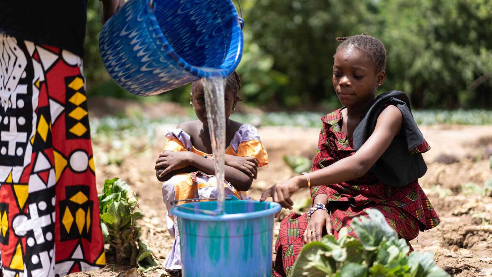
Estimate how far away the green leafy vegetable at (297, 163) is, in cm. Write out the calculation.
Opposite edges: (283, 159), (311, 162)
Actual span ≈ 31.6 cm
Span in pixels = √((311 − 283)² + (162 − 159)²) = 28 px
Focal length ≈ 470 px
Depth = focal length × actual span ÷ span in pixels = 470 × 31.6 ÷ 28 = 530.4 cm
